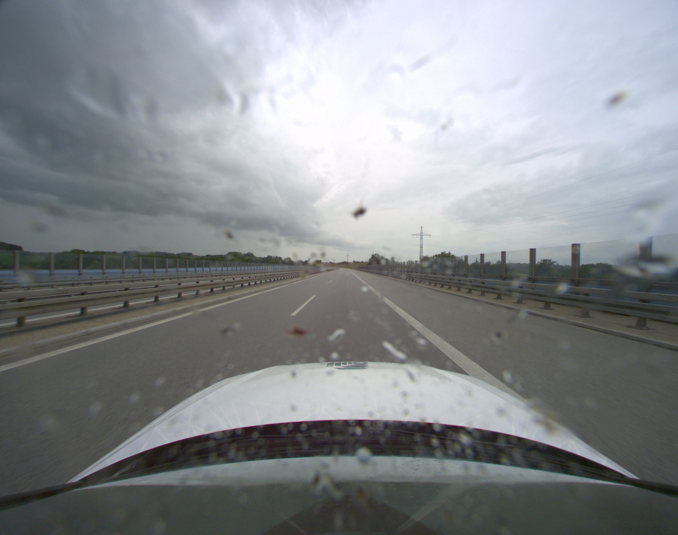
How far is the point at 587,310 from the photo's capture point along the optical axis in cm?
711

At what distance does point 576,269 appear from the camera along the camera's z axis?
28.4ft

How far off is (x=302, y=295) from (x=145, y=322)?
7424 millimetres

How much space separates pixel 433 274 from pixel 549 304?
10358mm

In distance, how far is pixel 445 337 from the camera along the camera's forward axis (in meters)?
5.48

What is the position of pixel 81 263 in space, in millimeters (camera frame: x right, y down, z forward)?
(-21761, -158, 21052)

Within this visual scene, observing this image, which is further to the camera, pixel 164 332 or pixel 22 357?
pixel 164 332

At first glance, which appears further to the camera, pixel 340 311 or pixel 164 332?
pixel 340 311

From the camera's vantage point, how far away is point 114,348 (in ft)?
16.2

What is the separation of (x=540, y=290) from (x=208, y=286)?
14123 mm

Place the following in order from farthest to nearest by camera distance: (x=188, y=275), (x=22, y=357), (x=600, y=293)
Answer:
1. (x=188, y=275)
2. (x=600, y=293)
3. (x=22, y=357)

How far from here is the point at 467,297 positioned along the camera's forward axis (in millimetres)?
12290

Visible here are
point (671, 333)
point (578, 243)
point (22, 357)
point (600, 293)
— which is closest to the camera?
point (22, 357)

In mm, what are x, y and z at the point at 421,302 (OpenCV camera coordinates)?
(3318, 1544, 10784)

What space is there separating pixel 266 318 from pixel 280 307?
2.20m

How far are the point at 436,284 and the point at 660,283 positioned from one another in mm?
12835

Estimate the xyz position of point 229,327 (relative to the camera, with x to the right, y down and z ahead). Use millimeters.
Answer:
(-2950, 1583, 6572)

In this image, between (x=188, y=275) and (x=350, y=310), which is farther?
(x=188, y=275)

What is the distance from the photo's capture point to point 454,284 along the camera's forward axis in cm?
1519

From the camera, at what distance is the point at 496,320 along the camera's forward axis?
22.9ft

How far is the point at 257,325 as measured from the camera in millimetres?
6790

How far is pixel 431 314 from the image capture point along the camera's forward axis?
317 inches

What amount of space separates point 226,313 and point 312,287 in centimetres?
1170
